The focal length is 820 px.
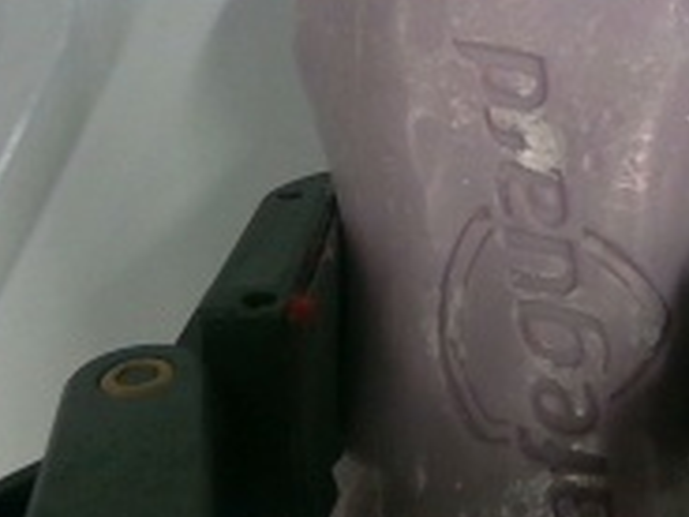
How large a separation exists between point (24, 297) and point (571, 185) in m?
0.093

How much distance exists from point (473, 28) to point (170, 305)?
7.6 centimetres

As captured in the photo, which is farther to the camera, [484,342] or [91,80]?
[91,80]

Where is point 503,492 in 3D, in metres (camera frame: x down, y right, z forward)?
(0.022, 0.015, 0.075)

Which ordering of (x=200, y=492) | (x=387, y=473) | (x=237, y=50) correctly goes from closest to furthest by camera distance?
1. (x=200, y=492)
2. (x=387, y=473)
3. (x=237, y=50)

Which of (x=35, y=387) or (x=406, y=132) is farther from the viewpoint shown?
(x=35, y=387)

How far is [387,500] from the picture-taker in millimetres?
80

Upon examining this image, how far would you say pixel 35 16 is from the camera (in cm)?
12.0

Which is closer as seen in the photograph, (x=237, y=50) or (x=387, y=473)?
(x=387, y=473)

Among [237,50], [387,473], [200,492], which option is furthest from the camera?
[237,50]

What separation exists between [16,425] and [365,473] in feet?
0.253

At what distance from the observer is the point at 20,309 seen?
133 millimetres

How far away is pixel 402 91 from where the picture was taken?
72 millimetres

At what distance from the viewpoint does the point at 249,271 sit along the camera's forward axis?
0.078 m

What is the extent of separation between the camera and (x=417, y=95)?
72 mm

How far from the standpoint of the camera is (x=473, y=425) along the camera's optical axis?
75mm

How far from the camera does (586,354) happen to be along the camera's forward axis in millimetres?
73

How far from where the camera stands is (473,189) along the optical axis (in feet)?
0.238

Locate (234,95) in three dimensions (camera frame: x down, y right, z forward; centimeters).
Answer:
(-2.4, -1.6, 12.1)

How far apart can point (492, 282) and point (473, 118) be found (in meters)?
0.015

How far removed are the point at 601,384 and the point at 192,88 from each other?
7.6cm

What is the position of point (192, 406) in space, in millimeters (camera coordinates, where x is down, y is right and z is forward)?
(12, -12, 68)
